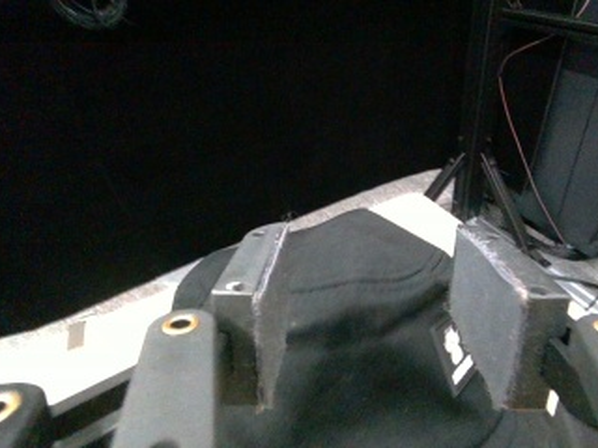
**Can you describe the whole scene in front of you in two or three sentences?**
My two gripper fingers are in the foreground, with a dark fabric item lying on a white surface between and beyond them. Behind it is a large black backdrop. On the right there is a black metal frame with a thin reddish wire hanging near it.

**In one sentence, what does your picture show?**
It shows my open gripper over a dark piece of fabric on a white surface, with a black backdrop behind.

**Along the optical axis, what's the offset from point [378, 387] to point [397, 107]?**
About 113.4 cm.

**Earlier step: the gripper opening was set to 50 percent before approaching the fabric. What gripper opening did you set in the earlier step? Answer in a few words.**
50 percent

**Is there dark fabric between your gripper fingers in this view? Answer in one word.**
Yes

**Please tell me the depth of the point at [365, 372] as seen from the camera.**
Maybe 15.8 cm.

**Seen from the camera, which is farther off, point [154, 228] or point [449, 419]?**
It's point [154, 228].

**How far from the camera would you say point [213, 131] is?**
I'd estimate 112.2 cm.

